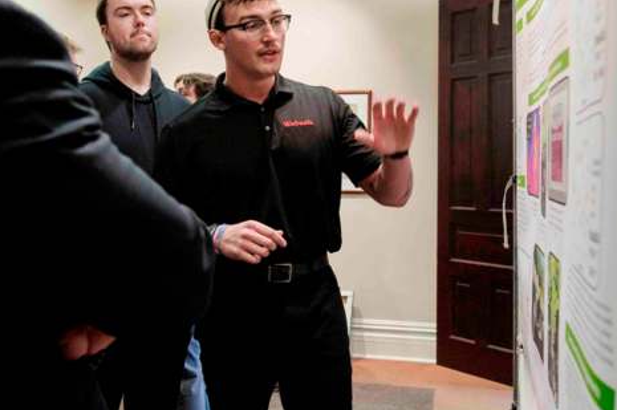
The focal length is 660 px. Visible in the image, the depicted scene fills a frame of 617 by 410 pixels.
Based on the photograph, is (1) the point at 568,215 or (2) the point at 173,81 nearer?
(1) the point at 568,215

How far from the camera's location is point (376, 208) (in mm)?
4837

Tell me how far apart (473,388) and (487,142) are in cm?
150

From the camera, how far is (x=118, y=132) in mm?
2245

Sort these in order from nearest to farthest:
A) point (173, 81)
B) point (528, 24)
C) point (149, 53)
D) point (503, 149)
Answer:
1. point (528, 24)
2. point (149, 53)
3. point (503, 149)
4. point (173, 81)

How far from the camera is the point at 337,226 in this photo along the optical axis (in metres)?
1.99

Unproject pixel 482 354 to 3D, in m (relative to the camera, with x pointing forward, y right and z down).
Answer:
(4.32, 1.08, 0.93)

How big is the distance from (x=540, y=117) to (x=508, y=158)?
3.08 meters

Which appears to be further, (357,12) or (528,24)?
(357,12)

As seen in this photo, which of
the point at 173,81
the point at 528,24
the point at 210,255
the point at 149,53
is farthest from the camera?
the point at 173,81

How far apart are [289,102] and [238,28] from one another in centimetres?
27

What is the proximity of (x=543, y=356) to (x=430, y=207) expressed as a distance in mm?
3656

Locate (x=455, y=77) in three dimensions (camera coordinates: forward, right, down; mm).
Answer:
(4372, 960, -838)

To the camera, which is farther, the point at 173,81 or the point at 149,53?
the point at 173,81

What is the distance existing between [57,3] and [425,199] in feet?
11.1

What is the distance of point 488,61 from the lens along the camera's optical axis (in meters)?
4.13

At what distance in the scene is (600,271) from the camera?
0.65 metres

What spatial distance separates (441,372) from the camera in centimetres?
453

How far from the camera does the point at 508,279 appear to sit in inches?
163

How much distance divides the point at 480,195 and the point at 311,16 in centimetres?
179

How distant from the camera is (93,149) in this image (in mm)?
656

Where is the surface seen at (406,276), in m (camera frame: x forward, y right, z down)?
(4.83, 0.69, 0.50)

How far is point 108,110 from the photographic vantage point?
2267 millimetres
